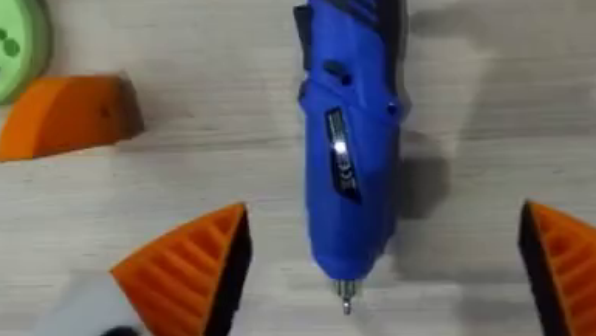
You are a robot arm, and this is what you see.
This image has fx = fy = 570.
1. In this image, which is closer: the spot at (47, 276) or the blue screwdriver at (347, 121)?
the blue screwdriver at (347, 121)
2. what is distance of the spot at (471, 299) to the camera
0.334 m
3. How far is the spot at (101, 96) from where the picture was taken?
0.336 m
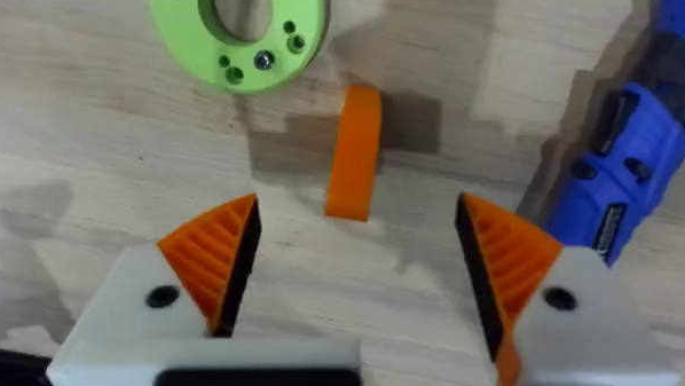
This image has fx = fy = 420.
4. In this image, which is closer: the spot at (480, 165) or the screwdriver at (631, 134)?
the screwdriver at (631, 134)
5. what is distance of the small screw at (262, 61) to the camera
0.217 m
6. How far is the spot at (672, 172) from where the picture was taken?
0.219 m
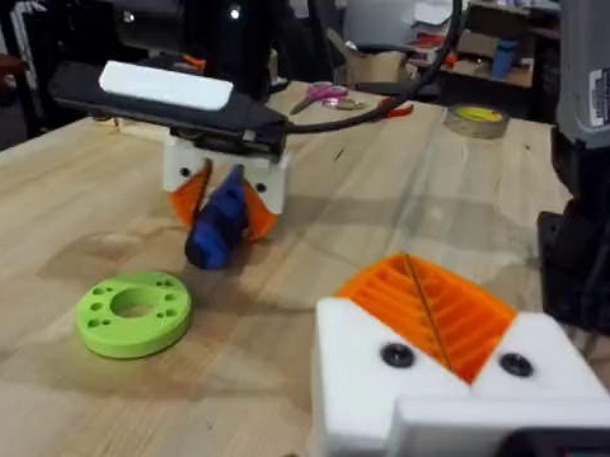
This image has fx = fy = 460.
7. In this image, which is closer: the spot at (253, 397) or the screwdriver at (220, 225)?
the spot at (253, 397)
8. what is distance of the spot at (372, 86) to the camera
1.153 m
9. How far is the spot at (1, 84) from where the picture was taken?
3.364 m
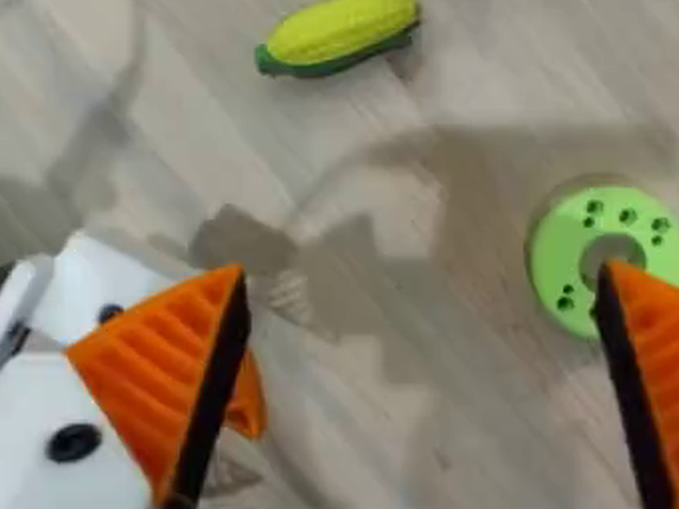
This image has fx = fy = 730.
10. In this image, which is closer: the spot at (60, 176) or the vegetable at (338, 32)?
the vegetable at (338, 32)
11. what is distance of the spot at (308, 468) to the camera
0.459 m
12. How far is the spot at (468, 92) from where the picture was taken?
0.417 m
